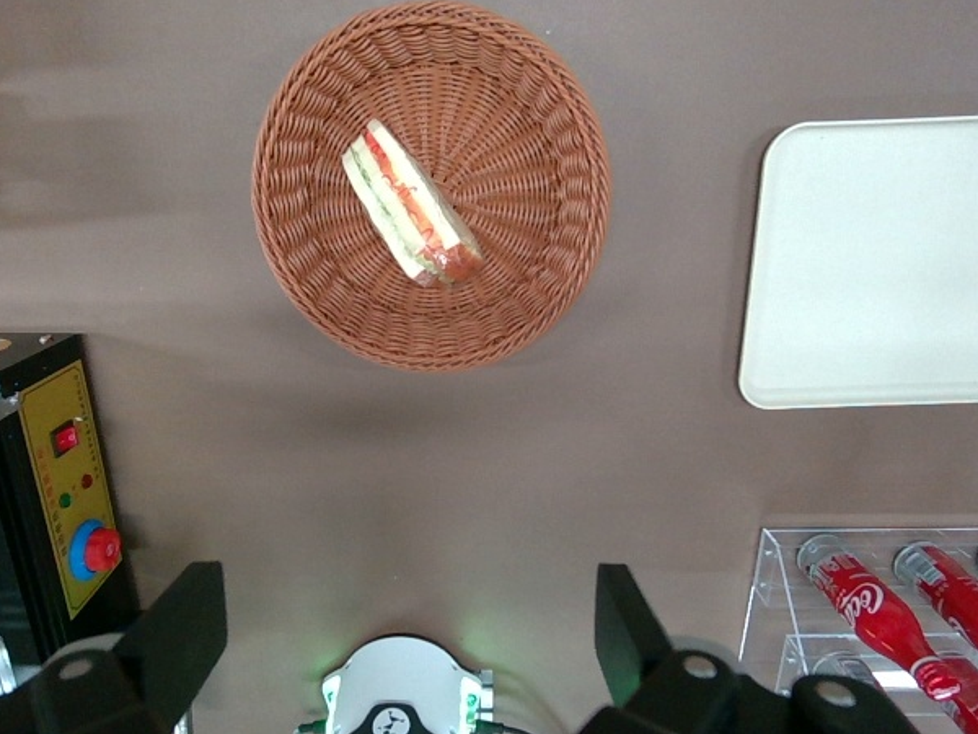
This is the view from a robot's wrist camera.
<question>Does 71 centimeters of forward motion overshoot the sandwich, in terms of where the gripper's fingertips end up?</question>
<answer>yes</answer>
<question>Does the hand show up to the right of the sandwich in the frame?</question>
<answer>yes</answer>
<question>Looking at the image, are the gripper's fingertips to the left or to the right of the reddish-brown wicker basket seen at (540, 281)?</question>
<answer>left</answer>
